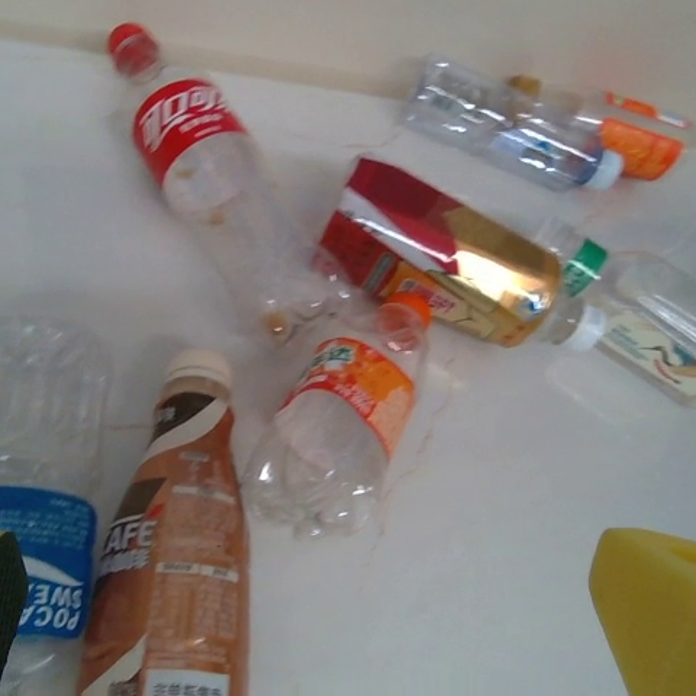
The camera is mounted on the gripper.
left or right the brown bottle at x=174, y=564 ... left
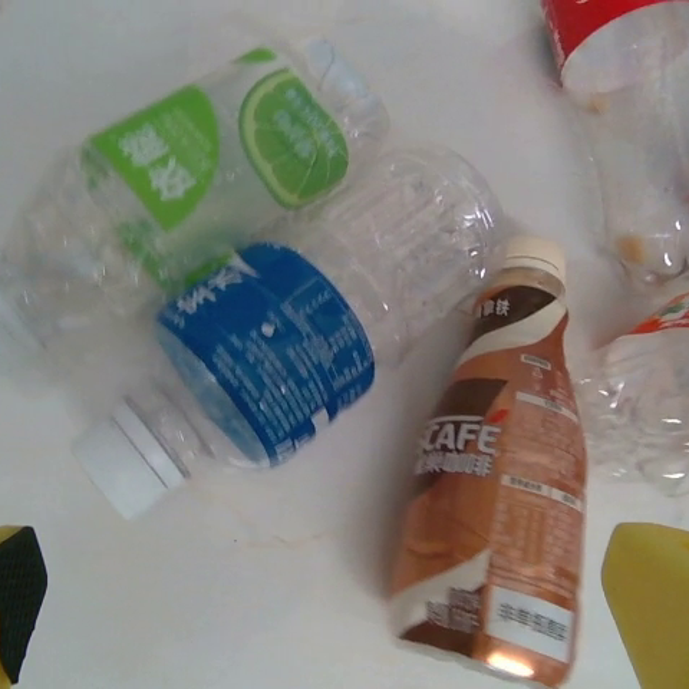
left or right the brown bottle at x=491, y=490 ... right
